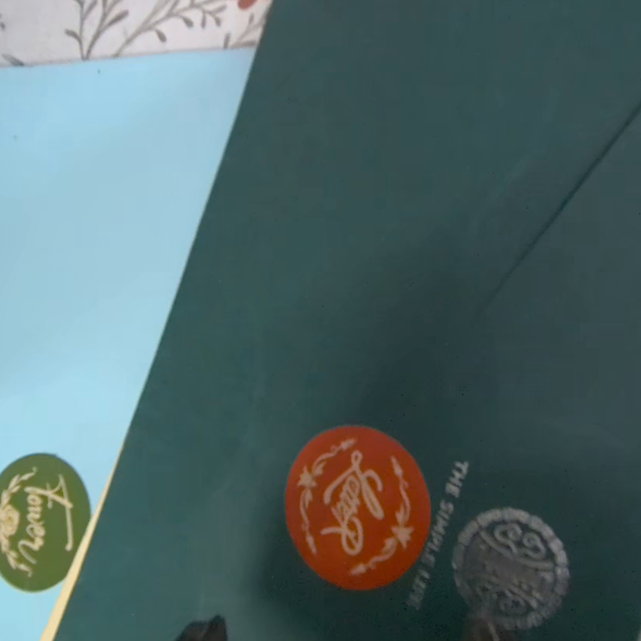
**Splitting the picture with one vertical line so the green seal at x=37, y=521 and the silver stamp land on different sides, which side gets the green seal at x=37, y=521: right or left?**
left

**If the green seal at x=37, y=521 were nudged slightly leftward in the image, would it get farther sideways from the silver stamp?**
yes

